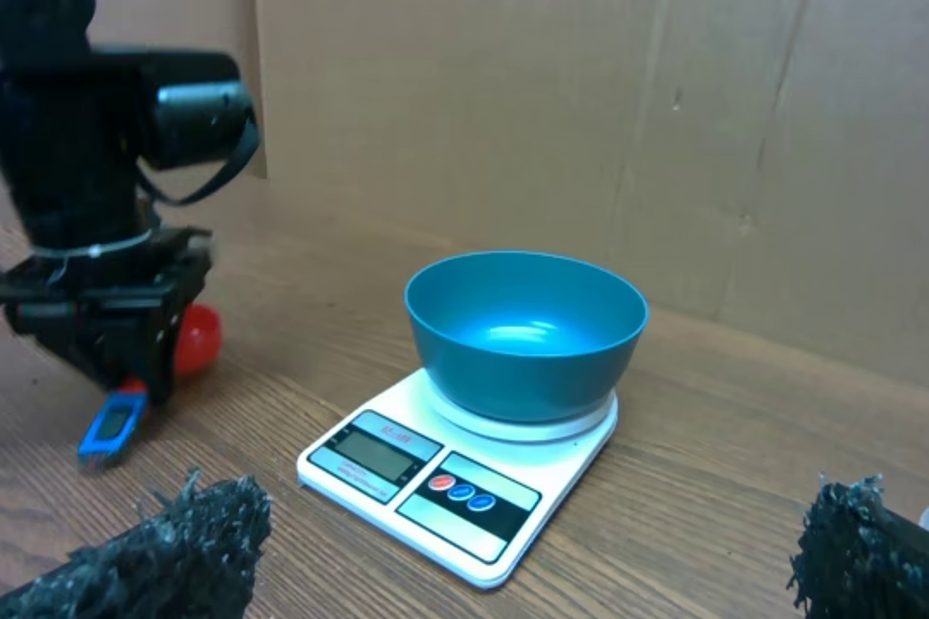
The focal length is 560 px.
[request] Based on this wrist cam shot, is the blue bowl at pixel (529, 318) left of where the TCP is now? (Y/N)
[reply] Y.
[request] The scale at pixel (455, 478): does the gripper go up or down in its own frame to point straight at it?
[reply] down
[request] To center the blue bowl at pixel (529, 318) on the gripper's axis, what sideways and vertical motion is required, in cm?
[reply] left by 1.2 / down by 13.1
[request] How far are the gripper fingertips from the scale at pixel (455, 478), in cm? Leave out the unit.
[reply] 25.7
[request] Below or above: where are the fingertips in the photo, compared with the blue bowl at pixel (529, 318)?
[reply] Below.
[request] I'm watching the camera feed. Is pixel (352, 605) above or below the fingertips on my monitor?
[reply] Below.
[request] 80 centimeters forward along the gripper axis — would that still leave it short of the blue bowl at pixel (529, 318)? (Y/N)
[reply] N.
